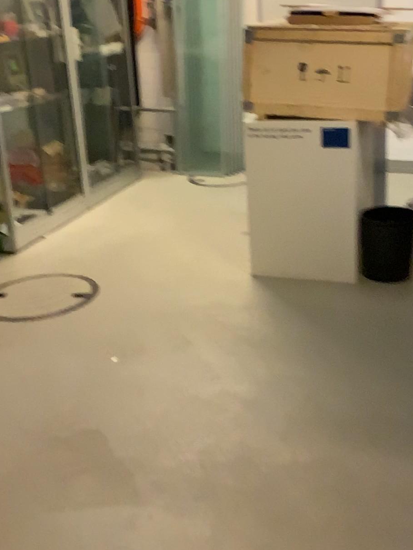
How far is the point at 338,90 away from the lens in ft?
11.8

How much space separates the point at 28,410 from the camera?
9.58ft

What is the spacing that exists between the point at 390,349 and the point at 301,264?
0.91 metres

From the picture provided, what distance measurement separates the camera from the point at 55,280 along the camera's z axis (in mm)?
4176

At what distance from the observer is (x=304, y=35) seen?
11.7ft

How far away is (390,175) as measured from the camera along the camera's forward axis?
4487 millimetres

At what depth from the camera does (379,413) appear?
2709 mm

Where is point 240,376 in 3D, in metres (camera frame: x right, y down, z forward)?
(0.14, 0.42, 3.04)

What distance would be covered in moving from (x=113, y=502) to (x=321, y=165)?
2103 millimetres

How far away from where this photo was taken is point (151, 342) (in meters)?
3.41

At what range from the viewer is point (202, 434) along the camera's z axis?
2.67m

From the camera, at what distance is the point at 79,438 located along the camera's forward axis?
107 inches

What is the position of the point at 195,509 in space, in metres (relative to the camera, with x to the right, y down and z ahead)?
(-0.03, 0.72, 2.30)

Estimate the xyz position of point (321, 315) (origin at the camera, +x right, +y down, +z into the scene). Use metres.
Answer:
(0.56, 0.20, 3.57)
